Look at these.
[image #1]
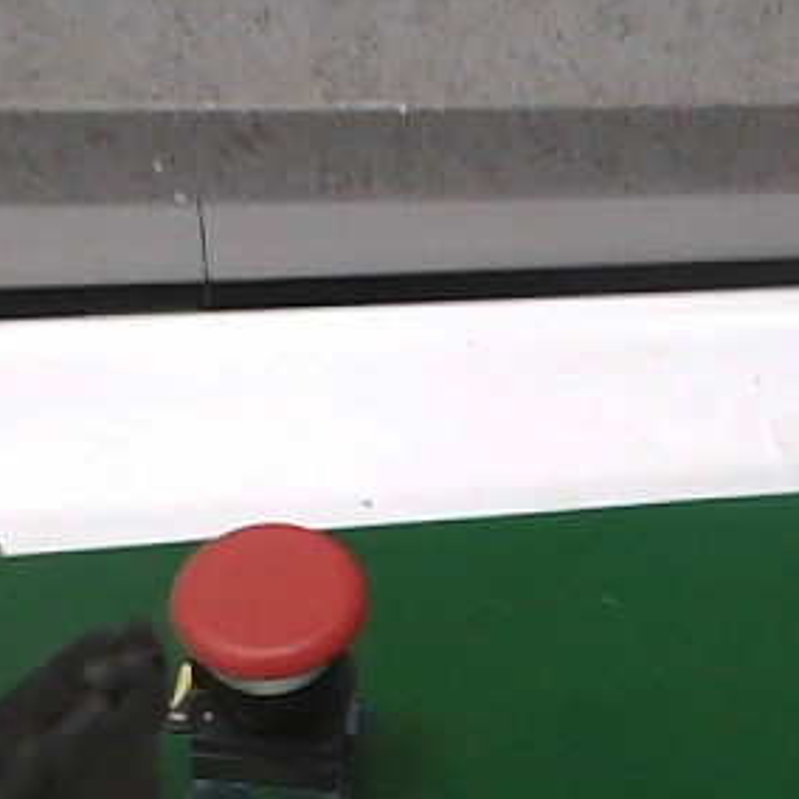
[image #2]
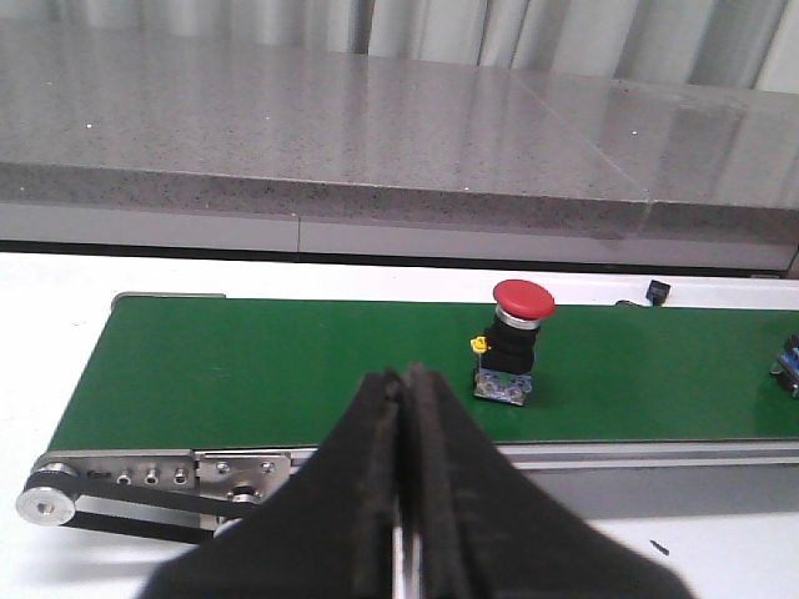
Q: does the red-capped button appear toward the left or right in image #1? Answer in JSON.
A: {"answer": "left"}
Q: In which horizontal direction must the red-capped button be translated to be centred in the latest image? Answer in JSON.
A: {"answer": "left"}
